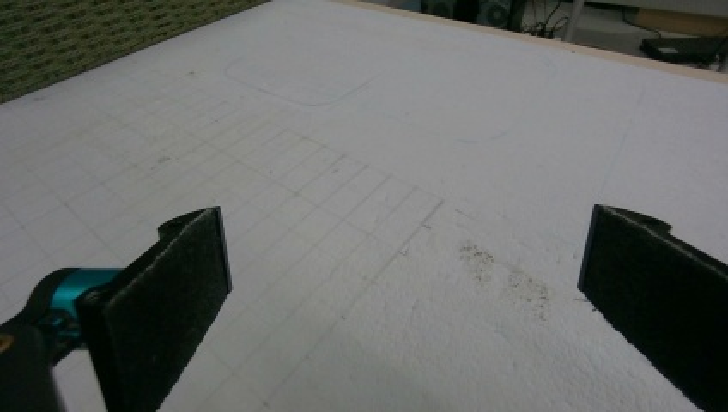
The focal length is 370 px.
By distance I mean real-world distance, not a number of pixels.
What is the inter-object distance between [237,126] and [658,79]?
0.359 m

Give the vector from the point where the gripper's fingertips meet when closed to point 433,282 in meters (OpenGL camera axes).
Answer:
(0.026, -0.032, -0.073)

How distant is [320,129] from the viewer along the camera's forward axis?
0.286 metres

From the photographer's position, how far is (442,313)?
6.82 inches

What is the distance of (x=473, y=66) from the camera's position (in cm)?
35.5

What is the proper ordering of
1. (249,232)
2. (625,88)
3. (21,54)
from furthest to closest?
(21,54)
(625,88)
(249,232)

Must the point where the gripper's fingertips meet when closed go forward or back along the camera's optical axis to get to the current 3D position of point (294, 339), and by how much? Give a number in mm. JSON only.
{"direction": "forward", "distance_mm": 55}

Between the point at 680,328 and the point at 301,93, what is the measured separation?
1.020 ft

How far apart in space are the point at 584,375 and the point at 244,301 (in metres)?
0.153

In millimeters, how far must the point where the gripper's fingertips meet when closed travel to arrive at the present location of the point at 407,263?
86

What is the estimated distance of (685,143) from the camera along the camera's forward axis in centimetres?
25.6

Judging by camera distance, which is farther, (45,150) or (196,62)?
(196,62)

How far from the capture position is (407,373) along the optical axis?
6.08 inches

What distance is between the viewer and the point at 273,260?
0.199 meters

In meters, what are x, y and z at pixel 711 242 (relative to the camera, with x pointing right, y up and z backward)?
(0.184, -0.020, -0.196)

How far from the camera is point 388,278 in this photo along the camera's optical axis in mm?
188

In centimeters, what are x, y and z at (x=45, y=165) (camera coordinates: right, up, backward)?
(-23.1, 2.9, -26.9)

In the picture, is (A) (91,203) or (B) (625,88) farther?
(B) (625,88)

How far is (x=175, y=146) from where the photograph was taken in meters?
0.279

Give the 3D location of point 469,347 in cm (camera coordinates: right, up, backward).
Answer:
(4.6, -6.2, -16.1)

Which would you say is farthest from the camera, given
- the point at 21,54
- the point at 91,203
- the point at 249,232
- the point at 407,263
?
the point at 21,54

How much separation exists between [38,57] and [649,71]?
562mm

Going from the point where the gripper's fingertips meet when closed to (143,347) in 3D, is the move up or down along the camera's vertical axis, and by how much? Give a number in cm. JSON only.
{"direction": "down", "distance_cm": 1.8}

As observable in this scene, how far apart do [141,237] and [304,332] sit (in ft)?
0.387

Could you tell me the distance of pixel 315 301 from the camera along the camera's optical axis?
180 mm

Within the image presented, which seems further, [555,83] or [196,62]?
[196,62]

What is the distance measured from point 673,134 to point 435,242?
20.5 centimetres
